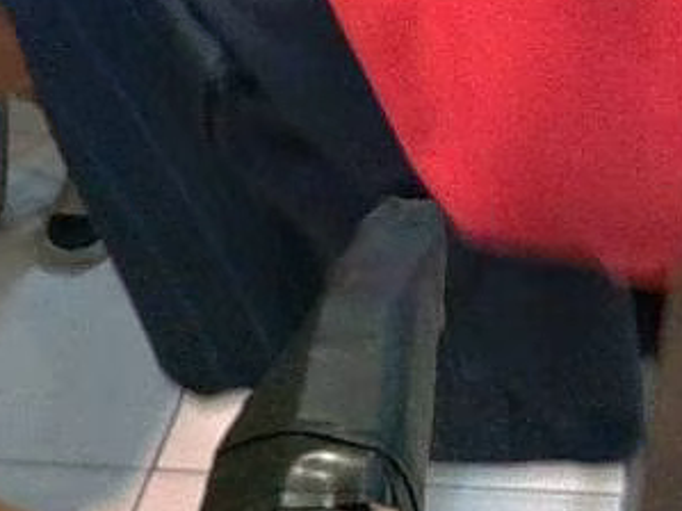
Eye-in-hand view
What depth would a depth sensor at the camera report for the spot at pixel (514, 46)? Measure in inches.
From the lens, the spot at pixel (514, 46) is about 11.6 inches away.
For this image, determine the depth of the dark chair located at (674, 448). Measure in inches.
The scene depth at the dark chair located at (674, 448) is 23.2 inches.
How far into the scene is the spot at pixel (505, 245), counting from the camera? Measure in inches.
From the lens, the spot at pixel (505, 245) is about 12.8 inches away.
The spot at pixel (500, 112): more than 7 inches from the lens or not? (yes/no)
Yes
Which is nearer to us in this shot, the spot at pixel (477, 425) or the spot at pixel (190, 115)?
Of the spot at pixel (477, 425) and the spot at pixel (190, 115), the lower depth value goes to the spot at pixel (190, 115).
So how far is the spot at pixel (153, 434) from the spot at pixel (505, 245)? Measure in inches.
The Euclidean distance from the spot at pixel (153, 434) to the spot at pixel (505, 245) measures 31.6 inches.
